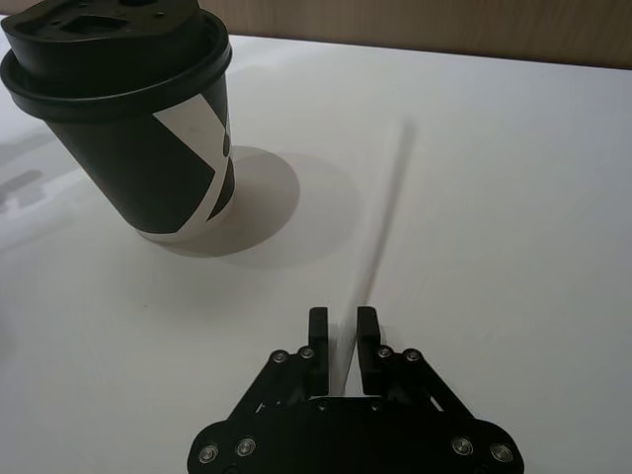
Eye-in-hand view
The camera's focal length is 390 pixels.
**Question:** Compare the depth of the spot at 161,364 and the thin white straw located at 380,227; which is closer to the camera?
**Answer:** the spot at 161,364

**Question:** Give me the direct distance from the thin white straw located at 380,227 to the spot at 13,320.
**Answer:** 7.4 in

**Question:** I'm wondering how far the spot at 304,277 is from the spot at 472,82.
**Answer:** 9.2 in

**Question:** Guess how far the spot at 473,219 is from the lens.
**Answer:** 8.6 in

**Question:** Depth reading at the spot at 45,68?
**Answer:** 5.2 in

**Question:** Please identify which of the spot at 472,82 and the spot at 304,277 is nearest the camera.
**Answer:** the spot at 304,277

